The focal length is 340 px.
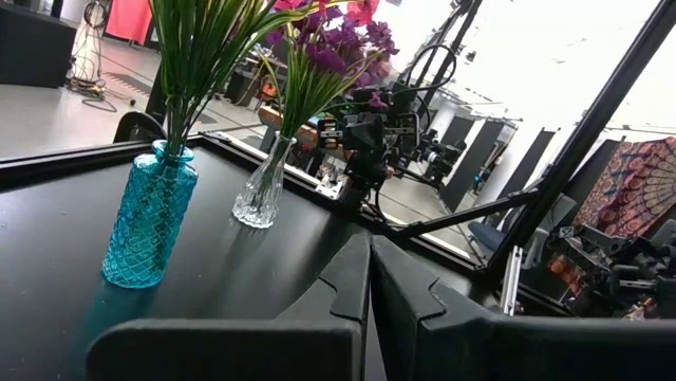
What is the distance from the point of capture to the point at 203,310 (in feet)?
1.080

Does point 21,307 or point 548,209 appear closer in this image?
point 21,307

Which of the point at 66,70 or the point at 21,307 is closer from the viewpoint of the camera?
the point at 21,307

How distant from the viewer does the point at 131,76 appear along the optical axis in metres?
4.211

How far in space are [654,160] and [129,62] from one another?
5.851 meters

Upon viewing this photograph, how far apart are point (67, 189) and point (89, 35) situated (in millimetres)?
4081

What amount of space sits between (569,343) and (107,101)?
3950 millimetres

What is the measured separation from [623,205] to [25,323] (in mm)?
3138

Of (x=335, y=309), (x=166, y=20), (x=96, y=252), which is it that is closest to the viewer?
(x=335, y=309)

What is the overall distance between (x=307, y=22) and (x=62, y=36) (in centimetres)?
347.0

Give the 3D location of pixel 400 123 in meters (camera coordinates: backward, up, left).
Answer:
(-0.575, 0.117, -0.102)

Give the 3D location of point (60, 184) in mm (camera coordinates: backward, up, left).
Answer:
(-406, 10, 335)

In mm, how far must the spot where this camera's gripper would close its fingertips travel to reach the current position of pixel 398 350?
39

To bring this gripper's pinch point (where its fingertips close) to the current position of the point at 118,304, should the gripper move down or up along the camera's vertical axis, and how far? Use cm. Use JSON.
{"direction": "down", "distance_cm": 7.7}

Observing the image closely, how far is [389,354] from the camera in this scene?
0.265 feet

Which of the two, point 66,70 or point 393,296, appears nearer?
point 393,296

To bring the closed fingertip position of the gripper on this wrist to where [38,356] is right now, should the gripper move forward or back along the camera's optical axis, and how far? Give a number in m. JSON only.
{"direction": "forward", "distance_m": 0.119}

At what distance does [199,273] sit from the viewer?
14.69 inches

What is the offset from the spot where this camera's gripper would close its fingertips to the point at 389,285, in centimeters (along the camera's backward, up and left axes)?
(3.1, -0.2, -0.1)

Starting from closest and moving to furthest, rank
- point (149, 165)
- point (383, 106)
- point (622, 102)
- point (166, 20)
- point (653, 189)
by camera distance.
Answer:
point (166, 20), point (149, 165), point (383, 106), point (622, 102), point (653, 189)

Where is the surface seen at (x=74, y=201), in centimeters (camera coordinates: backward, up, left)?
(-38.9, -0.9, 30.5)

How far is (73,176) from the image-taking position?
1.421 ft

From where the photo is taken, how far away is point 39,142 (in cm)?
209.8

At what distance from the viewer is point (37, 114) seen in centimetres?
240.3

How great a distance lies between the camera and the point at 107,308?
0.284 meters

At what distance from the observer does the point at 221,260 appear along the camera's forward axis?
0.413m

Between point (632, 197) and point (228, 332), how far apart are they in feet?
10.300
